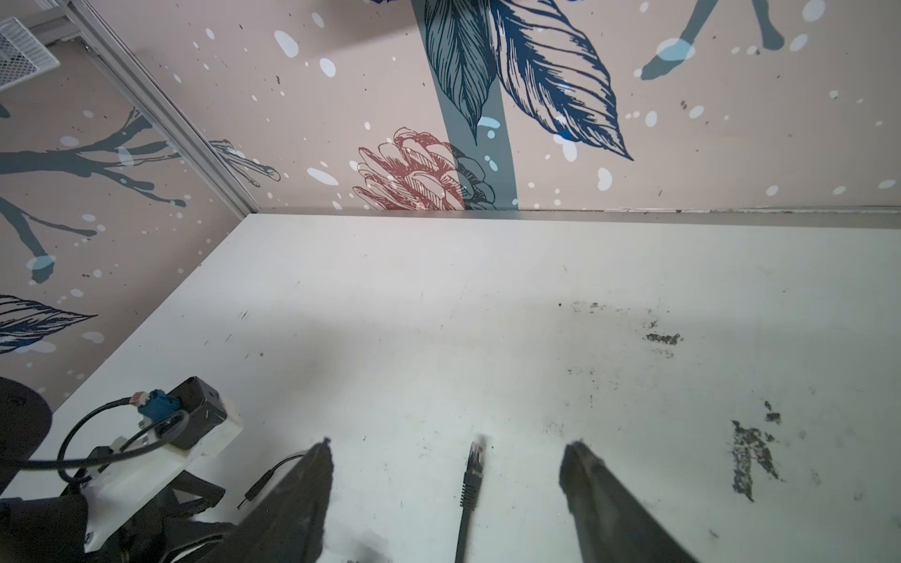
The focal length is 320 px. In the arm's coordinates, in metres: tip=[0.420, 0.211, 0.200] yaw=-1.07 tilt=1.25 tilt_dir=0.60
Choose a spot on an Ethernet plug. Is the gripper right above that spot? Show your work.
Ethernet plug: pixel (472, 467)
Spot straight below the gripper: (515, 539)
Offset right in the image ≈ -0.026 m
Offset up in the image ≈ 0.042 m
Image right, in the arm's axes = (cos(yaw), sin(yaw)) = (cos(-1.07), sin(-1.07)) = (0.480, -0.877)
Image up, in the arm's axes = (-sin(yaw), cos(yaw)) = (0.877, 0.480)
Move = offset right × image right + offset up × image up = -0.026 × (0.480, -0.877) + 0.042 × (0.877, 0.480) = (0.024, 0.043) m
New position = tip + move = (0.420, 0.211) + (0.024, 0.043) = (0.444, 0.254) m
Length of the move = √(0.024² + 0.043²) = 0.049 m
Lined up (within 0.02 m)? 0.049 ≥ 0.02, so no
